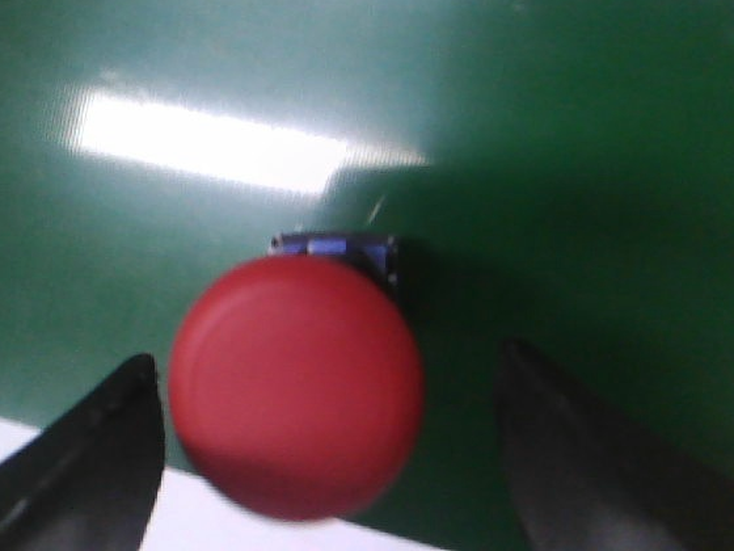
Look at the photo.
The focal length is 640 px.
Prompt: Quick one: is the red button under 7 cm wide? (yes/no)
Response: Yes.

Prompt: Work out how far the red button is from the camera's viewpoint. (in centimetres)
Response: 9.3 cm.

